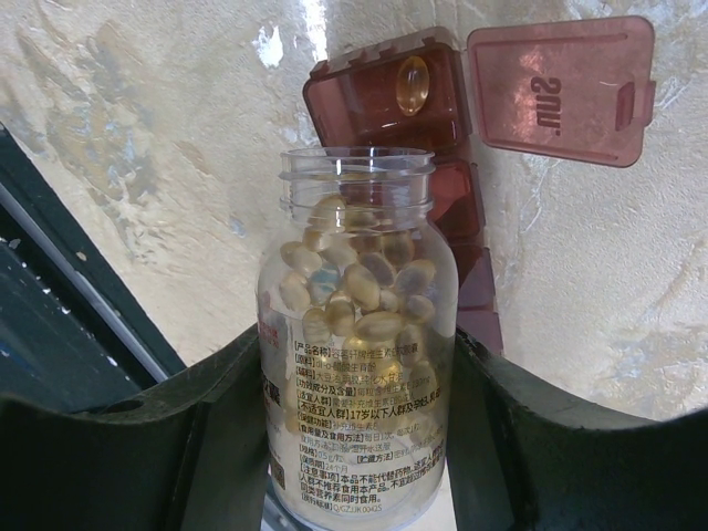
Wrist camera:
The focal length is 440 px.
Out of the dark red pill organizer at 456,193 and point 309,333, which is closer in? Point 309,333
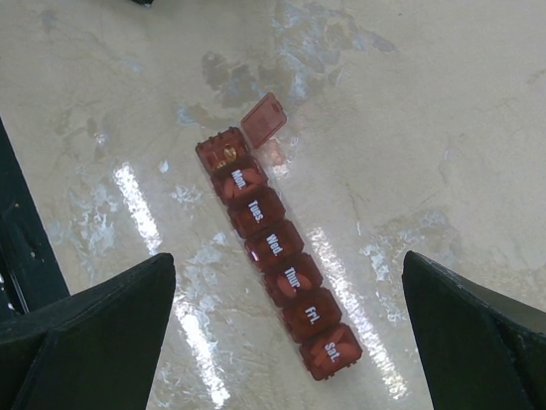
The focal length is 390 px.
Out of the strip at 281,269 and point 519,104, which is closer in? The strip at 281,269
